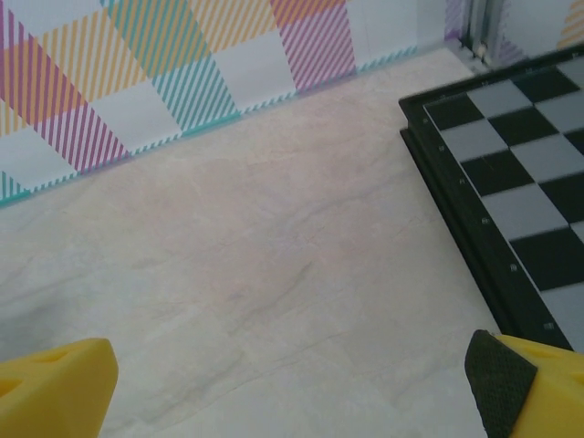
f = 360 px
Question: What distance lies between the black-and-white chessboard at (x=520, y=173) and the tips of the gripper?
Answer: approximately 25.7 cm

